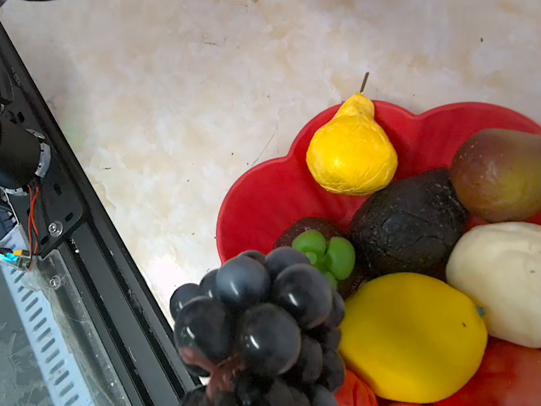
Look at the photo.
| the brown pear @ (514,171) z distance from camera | 21.4 centimeters. |
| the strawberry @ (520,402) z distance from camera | 20.0 centimeters. |
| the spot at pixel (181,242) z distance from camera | 31.7 centimeters. |
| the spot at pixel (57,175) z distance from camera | 34.8 centimeters. |
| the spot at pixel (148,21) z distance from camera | 38.7 centimeters. |
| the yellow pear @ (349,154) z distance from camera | 23.2 centimeters. |
